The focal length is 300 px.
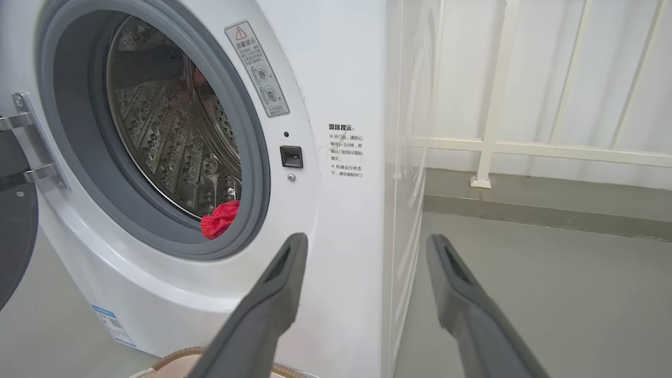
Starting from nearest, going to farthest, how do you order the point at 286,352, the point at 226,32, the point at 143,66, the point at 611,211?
the point at 226,32 < the point at 286,352 < the point at 143,66 < the point at 611,211

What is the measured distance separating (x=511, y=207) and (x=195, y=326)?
901mm

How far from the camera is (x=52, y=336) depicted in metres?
0.692

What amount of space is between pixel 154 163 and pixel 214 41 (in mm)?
417

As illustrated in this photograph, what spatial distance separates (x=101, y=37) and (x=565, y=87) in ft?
3.592

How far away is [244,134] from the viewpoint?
0.975 feet

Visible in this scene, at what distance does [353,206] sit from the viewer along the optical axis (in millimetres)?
273

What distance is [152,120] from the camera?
0.607 meters

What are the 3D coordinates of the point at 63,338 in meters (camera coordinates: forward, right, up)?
(0.682, -0.613, -0.336)

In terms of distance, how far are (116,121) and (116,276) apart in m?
0.242

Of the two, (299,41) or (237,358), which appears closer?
(237,358)

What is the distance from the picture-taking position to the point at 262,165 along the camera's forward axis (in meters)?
0.313

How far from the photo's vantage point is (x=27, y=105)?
39.8 cm

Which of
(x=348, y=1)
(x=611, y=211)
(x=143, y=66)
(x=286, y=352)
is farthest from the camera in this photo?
(x=611, y=211)

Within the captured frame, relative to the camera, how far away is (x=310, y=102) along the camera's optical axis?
0.797 ft

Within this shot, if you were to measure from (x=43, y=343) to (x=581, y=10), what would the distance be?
1.585 meters

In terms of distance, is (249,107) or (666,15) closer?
(249,107)

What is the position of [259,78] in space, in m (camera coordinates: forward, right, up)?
(0.269, -0.067, 0.097)

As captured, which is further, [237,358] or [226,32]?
[226,32]

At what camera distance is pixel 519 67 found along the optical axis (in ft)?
2.904

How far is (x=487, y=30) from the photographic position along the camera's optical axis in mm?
868

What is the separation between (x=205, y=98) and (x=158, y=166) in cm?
19.0

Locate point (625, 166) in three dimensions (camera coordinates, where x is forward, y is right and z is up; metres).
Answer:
(0.925, 0.974, 0.075)
